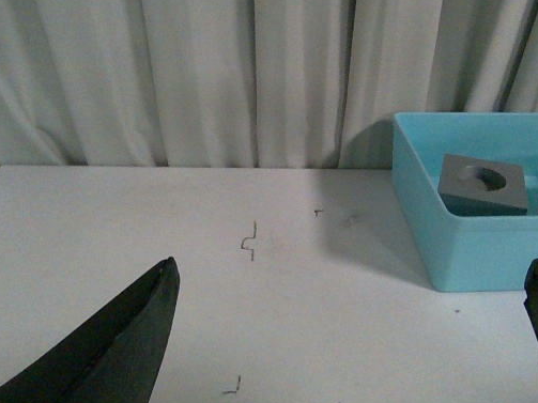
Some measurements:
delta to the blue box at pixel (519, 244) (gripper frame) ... Right by 19.1 cm / down by 18.4 cm / forward by 23.1 cm.
